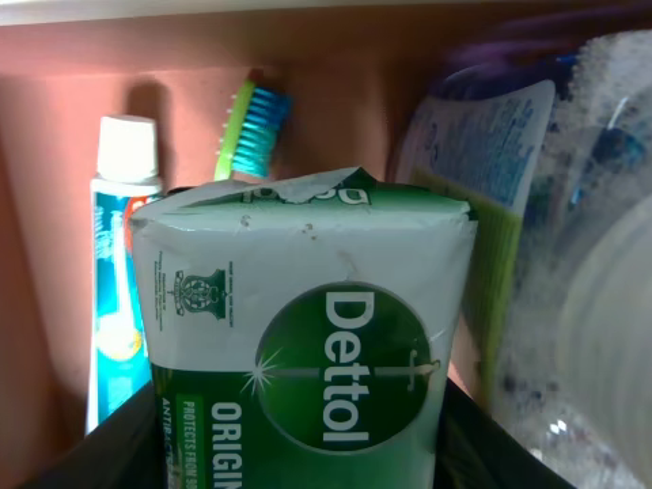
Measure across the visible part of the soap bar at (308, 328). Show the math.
Real span ≈ 4.7 cm
Edges: (146, 328), (453, 328)
Span in pixels = 453 - 146 = 307 px
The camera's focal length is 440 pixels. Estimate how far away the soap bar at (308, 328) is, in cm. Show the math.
Distance from the camera = focal length · real span / span in pixels = 440 · 4.7 / 307 = 6.7 cm
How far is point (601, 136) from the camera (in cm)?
6.4
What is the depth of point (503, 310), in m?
0.076
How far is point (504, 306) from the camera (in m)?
0.076
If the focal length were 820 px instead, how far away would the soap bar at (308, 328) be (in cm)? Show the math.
Distance from the camera = focal length · real span / span in pixels = 820 · 4.7 / 307 = 12.6 cm
